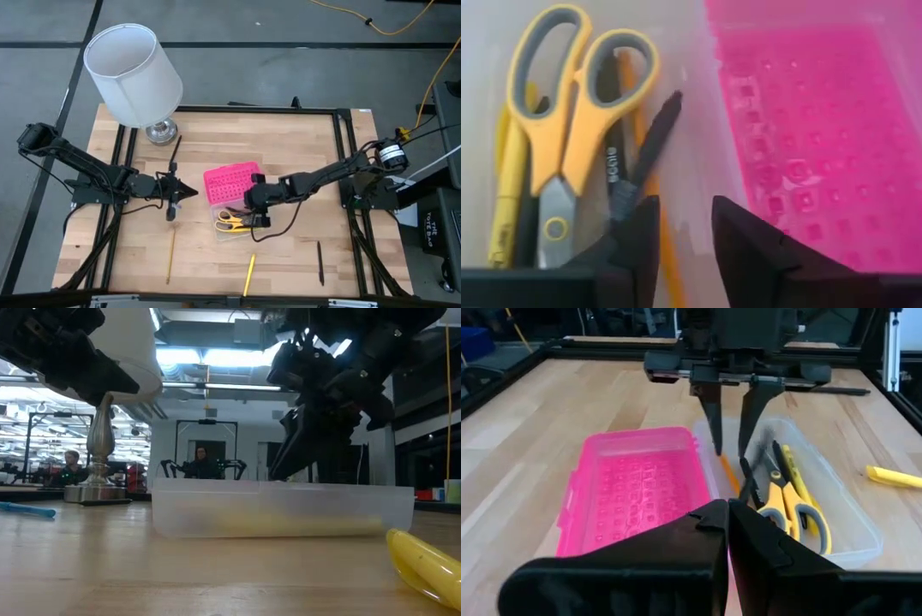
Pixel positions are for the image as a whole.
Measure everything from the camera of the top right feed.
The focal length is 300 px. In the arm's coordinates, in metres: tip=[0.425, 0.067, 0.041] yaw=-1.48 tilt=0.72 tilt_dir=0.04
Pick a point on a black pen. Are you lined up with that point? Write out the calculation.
Black pen: pixel (645, 151)
Spot straight below the gripper: (676, 229)
Offset right in the image ≈ -0.016 m
Offset up in the image ≈ 0.038 m
Image right, in the arm's axes = (cos(yaw), sin(yaw)) = (cos(-1.48), sin(-1.48)) = (0.091, -0.996)
Image up, in the arm's axes = (-sin(yaw), cos(yaw)) = (0.996, 0.091)
Move = offset right × image right + offset up × image up = -0.016 × (0.091, -0.996) + 0.038 × (0.996, 0.091) = (0.036, 0.019) m
Target = tip + move = (0.425, 0.067) + (0.036, 0.019) = (0.461, 0.086) m
Distance to move = √(0.036² + 0.019²) = 0.041 m
Lined up (within 0.02 m)? 0.041 ≥ 0.02, so no
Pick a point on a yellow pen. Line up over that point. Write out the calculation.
Yellow pen: pixel (513, 198)
Spot straight below the gripper: (676, 229)
Offset right in the image ≈ -0.077 m
Offset up in the image ≈ 0.012 m
Image right, in the arm's axes = (cos(yaw), sin(yaw)) = (cos(-1.48), sin(-1.48)) = (0.091, -0.996)
Image up, in the arm's axes = (-sin(yaw), cos(yaw)) = (0.996, 0.091)
Move = offset right × image right + offset up × image up = -0.077 × (0.091, -0.996) + 0.012 × (0.996, 0.091) = (0.005, 0.078) m
Target = tip + move = (0.425, 0.067) + (0.005, 0.078) = (0.430, 0.145) m
Distance to move = √(0.005² + 0.078²) = 0.078 m
Lined up before the move (within 0.02 m)? 0.078 ≥ 0.02, so no
